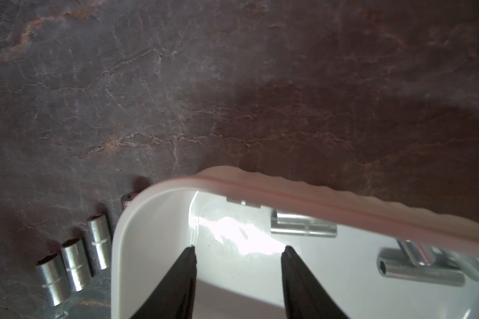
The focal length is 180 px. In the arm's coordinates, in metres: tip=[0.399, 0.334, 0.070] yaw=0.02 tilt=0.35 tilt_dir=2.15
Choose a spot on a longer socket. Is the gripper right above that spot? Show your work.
Longer socket: at (421, 273)
Going straight down, the gripper lands at: (249, 212)
Error right in the image ≈ 0.118 m
Error up in the image ≈ -0.026 m
Image right, in the arm's axes = (cos(yaw), sin(yaw)) = (cos(0.02), sin(0.02)) = (1.000, 0.020)
Image up, in the arm's axes = (-sin(yaw), cos(yaw)) = (-0.020, 1.000)
Move = error right × image right + error up × image up = 0.118 × (1.000, 0.020) + (-0.026) × (-0.020, 1.000) = (0.119, -0.024) m
Target = tip + move = (0.399, 0.334) + (0.119, -0.024) = (0.518, 0.310) m
Length of the move = √(0.119² + (-0.024)²) = 0.121 m
Lined up (within 0.02 m)? 0.121 ≥ 0.02, so no
